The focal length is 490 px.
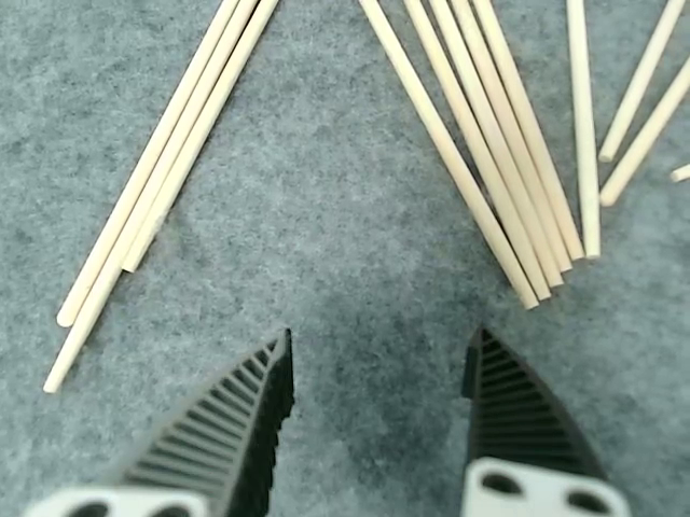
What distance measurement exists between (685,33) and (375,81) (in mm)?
107

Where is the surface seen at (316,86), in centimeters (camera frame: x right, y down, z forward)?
(-0.6, -5.8, 17.1)

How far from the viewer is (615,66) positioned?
0.544 ft

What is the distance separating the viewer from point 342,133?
16.6 centimetres

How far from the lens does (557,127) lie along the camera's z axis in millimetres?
163

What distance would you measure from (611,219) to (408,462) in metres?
0.10

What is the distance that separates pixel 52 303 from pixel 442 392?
0.13 meters

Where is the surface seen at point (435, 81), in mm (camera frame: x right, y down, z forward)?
(35, -59, 170)

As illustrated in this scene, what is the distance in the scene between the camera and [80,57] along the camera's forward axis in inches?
7.04

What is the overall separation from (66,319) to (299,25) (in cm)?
12.7

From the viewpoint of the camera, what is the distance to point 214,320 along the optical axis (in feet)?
0.51

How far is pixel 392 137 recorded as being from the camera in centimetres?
16.4

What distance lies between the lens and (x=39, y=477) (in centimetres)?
14.7

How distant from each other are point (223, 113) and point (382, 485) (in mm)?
130

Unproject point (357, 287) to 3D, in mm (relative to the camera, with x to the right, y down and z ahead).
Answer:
(8, 11, 154)

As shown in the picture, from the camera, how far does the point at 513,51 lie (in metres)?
0.17

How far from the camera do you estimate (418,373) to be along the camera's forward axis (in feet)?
0.48
